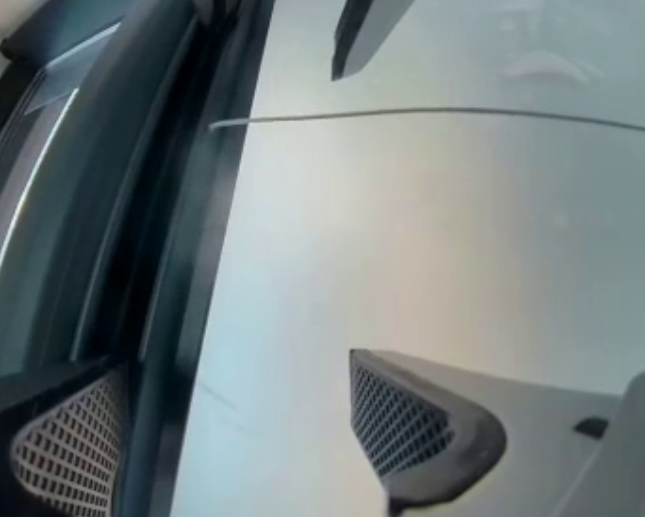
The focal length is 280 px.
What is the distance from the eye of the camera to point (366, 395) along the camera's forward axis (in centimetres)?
9.2

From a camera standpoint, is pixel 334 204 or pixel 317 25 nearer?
pixel 334 204

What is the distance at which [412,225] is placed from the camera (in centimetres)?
17.1

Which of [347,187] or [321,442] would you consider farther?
[347,187]

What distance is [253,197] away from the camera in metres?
0.187

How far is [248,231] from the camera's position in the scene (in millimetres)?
181

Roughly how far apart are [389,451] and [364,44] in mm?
168

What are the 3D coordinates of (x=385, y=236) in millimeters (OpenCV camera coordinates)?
(37, -12, 171)

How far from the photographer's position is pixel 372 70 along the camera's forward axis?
0.660 ft

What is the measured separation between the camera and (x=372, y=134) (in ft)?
0.611

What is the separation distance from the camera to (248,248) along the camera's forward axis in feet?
0.584

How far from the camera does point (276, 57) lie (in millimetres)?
223

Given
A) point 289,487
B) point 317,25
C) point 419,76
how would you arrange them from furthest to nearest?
point 317,25 > point 419,76 > point 289,487

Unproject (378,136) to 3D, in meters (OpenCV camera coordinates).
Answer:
(0.040, -0.080, 0.186)

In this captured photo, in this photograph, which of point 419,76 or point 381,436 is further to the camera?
point 419,76

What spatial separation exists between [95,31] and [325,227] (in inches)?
25.94

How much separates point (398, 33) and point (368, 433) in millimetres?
281

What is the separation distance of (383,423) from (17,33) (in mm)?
918

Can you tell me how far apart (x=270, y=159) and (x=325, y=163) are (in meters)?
0.040

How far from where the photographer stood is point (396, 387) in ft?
0.246

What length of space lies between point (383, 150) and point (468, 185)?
57mm

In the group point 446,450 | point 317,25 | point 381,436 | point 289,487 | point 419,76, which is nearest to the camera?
point 446,450

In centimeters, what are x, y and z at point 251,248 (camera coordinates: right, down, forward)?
(-4.5, -0.6, 17.8)
